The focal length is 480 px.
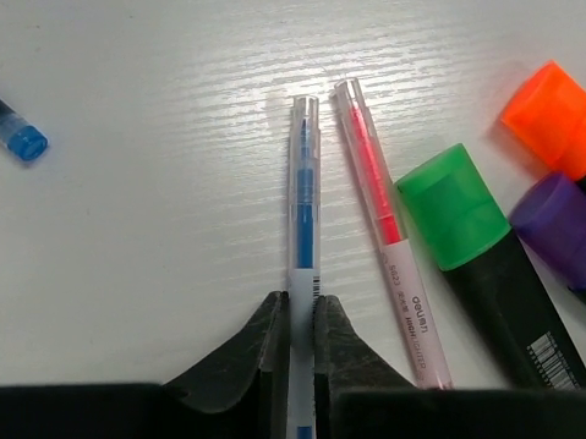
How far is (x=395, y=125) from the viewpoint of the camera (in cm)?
15.8

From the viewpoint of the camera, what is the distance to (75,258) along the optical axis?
5.68 inches

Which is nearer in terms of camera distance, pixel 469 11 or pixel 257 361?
pixel 257 361

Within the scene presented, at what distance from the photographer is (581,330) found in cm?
16.0

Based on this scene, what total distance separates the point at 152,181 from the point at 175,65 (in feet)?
0.12

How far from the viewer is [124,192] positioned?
147mm

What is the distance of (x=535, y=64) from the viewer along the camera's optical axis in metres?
0.17

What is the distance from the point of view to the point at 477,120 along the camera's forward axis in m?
0.16

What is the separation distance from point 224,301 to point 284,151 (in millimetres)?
51

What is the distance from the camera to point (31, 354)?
14.1 centimetres

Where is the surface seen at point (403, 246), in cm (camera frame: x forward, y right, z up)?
(14.9, 3.5, -0.9)

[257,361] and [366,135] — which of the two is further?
[366,135]

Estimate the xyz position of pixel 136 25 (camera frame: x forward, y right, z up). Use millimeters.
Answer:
(151, -47, 59)

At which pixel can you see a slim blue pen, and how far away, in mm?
[302, 202], 151 mm

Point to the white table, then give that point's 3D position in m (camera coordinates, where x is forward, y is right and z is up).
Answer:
(148, 232), at (0.147, -0.043, -0.004)

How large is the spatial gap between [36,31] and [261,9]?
0.07 metres

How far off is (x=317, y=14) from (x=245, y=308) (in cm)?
9.7

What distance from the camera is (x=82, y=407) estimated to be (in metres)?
0.03

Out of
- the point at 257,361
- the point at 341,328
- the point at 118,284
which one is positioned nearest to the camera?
the point at 257,361

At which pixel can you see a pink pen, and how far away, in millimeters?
(387, 239), 149 millimeters

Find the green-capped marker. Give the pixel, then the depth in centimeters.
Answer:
(481, 263), 14.4 centimeters
